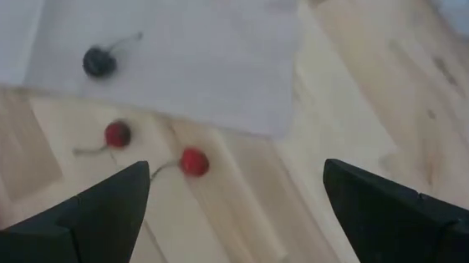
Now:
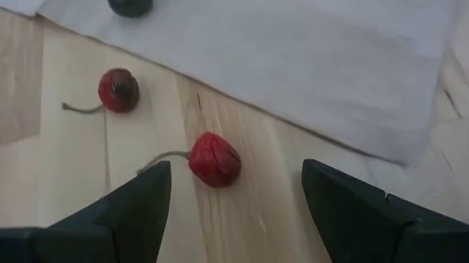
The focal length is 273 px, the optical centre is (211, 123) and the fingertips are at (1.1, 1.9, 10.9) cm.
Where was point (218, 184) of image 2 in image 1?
[198, 175]
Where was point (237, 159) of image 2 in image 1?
[206, 159]
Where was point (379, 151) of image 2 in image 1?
[266, 131]
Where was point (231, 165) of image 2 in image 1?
[206, 164]
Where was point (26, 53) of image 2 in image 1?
[18, 117]
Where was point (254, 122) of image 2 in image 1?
[209, 134]
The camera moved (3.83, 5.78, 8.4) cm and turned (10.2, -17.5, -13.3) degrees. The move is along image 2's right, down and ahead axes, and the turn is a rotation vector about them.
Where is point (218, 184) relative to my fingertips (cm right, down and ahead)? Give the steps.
Match in image 1: (198, 175)
Lens distortion: small
Without the rotation = (198, 175) rotated by (-10.2, 17.5, 13.3) degrees = (265, 235)
Shift in y = 235 - 184 = 51 px
Pixels from centre = 235 - 123 = 112 px
Depth = (focal length * move down - pixels from centre * move ahead) / shift = (273 * 5.78 - 112 * 8.4) / 51 = (1577.94 - 940.8) / 51 = 637.14 / 51 = 12.5 cm
Right of the camera = (x - centre x) * depth / focal length = (218 - 211) * 12.5 / 273 = 0.3 cm
Down from the camera = (y - centre y) * depth / focal length = (184 - 123) * 12.5 / 273 = 2.8 cm
Offset = (right, down, depth) - fingertips = (0.3, 2.8, 12.5) - (1.1, 1.9, 10.9) = (-0.8, 0.9, 1.6) cm
Between the fingers? maybe
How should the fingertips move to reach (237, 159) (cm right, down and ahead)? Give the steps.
Match in image 1: (206, 159)
Lens distortion: small
Without the rotation = (206, 159) rotated by (-10.2, 17.5, 13.3) degrees = (278, 220)
Shift in y = 220 - 159 = 61 px
Pixels from centre = 220 - 123 = 97 px
Depth = (focal length * move down - pixels from centre * move ahead) / shift = (273 * 5.78 - 97 * 8.4) / 61 = (1577.94 - 814.8) / 61 = 763.14 / 61 = 12.5 cm
Right of the camera = (x - centre x) * depth / focal length = (237 - 211) * 12.5 / 273 = 1.2 cm
Down from the camera = (y - centre y) * depth / focal length = (159 - 123) * 12.5 / 273 = 1.6 cm
Offset = (right, down, depth) - fingertips = (1.2, 1.6, 12.5) - (1.1, 1.9, 10.9) = (0.1, -0.3, 1.6) cm
Between the fingers? no
